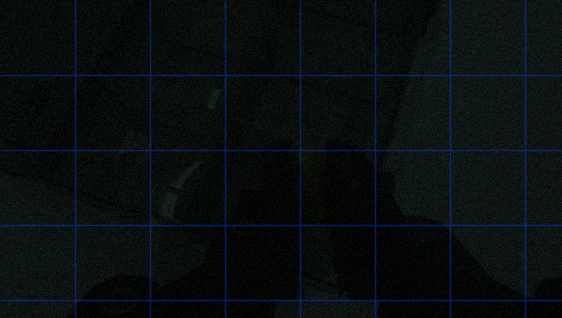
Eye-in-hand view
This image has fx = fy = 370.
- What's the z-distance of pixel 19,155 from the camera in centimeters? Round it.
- Approximately 17 cm
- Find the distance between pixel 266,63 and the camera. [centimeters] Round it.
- Approximately 18 cm
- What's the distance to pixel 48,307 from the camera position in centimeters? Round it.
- Approximately 17 cm
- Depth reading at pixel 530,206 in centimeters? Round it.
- Approximately 18 cm
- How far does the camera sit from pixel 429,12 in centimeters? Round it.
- Approximately 19 cm
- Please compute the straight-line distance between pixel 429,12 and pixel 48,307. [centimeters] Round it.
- Approximately 24 cm
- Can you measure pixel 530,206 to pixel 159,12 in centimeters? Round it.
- Approximately 21 cm
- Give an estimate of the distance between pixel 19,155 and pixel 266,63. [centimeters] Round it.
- Approximately 13 cm
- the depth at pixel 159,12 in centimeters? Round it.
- Approximately 18 cm
